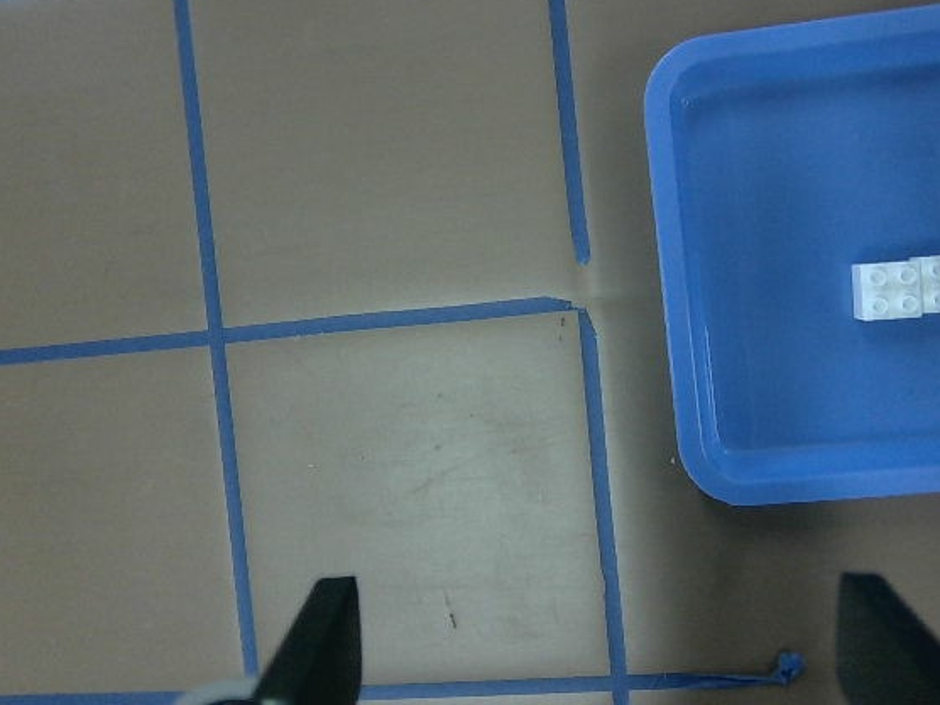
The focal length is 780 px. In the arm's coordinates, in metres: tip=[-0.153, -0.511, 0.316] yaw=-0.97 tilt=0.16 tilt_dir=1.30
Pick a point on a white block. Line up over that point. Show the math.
White block: at (885, 286)
Where the gripper would land: (620, 398)
Offset right in the picture ≈ 0.149 m
Offset up in the picture ≈ 0.063 m
Picture right, in the arm's axes = (cos(yaw), sin(yaw)) = (cos(-0.97), sin(-0.97)) = (0.565, -0.825)
Picture up, in the arm's axes = (-sin(yaw), cos(yaw)) = (0.825, 0.565)
Move = offset right · picture right + offset up · picture up = 0.149 · (0.565, -0.825) + 0.063 · (0.825, 0.565) = (0.136, -0.087) m
New position = tip + move = (-0.153, -0.511) + (0.136, -0.087) = (-0.017, -0.598) m
Length of the move = √(0.136² + (-0.087)²) = 0.161 m
Lined up before moving (within 0.02 m)? 0.161 ≥ 0.02, so no
